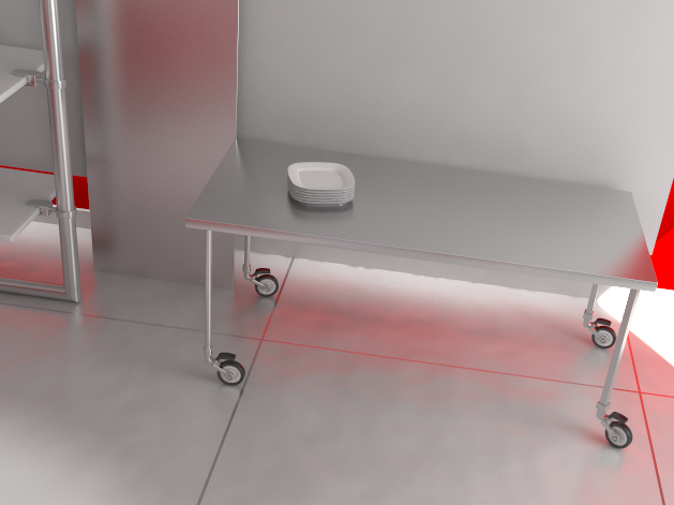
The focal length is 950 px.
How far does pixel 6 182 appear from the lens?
3.87 metres

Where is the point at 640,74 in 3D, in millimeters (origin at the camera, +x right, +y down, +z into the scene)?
(1114, -654, 3462)

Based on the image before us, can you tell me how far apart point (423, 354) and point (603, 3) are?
1473mm

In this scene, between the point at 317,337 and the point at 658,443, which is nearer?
the point at 658,443

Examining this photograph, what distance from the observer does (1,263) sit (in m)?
4.13

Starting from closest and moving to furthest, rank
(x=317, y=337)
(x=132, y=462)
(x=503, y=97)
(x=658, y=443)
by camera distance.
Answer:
(x=132, y=462) < (x=658, y=443) < (x=503, y=97) < (x=317, y=337)

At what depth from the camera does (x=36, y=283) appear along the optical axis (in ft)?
12.8

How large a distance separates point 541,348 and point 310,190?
4.09 feet

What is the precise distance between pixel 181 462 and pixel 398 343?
3.52ft

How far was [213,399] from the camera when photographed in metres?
3.41

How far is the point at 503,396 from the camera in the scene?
3547mm

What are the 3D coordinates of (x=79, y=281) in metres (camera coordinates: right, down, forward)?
(-1.02, 0.12, 3.87)

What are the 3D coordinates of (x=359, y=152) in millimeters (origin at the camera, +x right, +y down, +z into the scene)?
(91, -391, 3772)

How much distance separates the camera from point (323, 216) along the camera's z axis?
10.6 feet

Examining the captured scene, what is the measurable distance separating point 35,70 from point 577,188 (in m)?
2.04

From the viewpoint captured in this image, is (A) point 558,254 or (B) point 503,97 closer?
(A) point 558,254

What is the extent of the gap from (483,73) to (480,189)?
430 millimetres

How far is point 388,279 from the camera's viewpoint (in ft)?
14.0

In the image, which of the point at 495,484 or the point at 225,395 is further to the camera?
the point at 225,395

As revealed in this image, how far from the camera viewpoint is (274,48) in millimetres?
3627

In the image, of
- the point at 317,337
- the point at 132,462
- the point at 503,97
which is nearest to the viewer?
the point at 132,462

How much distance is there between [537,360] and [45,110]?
2194 mm

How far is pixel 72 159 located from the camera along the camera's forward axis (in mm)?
3971
